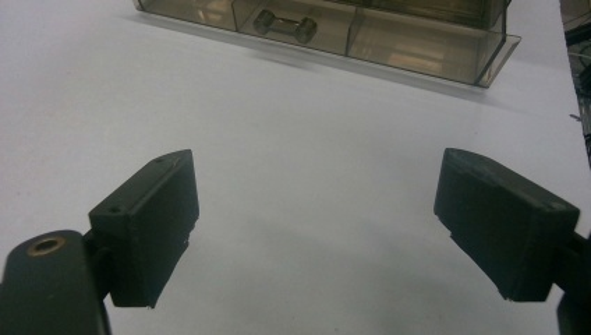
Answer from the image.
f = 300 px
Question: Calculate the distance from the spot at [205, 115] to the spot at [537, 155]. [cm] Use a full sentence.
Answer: The straight-line distance between the spot at [205, 115] and the spot at [537, 155] is 16.7 cm.

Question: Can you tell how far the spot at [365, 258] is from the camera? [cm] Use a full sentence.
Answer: The spot at [365, 258] is at a depth of 11.9 cm.

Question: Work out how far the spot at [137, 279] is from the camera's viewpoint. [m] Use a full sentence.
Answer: The camera is separated from the spot at [137, 279] by 0.066 m.

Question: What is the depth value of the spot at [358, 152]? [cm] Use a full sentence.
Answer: The distance from the camera to the spot at [358, 152] is 14.7 cm.

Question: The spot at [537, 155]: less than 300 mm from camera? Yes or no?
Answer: Yes.

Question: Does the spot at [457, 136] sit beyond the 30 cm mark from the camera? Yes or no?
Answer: No.

